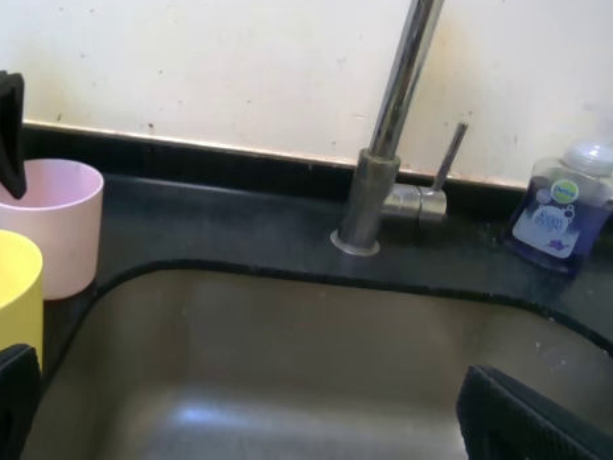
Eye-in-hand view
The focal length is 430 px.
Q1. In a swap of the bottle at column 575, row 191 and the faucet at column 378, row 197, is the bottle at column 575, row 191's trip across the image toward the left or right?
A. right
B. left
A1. B. left

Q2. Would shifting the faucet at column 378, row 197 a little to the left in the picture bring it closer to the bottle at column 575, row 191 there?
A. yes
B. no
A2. B. no

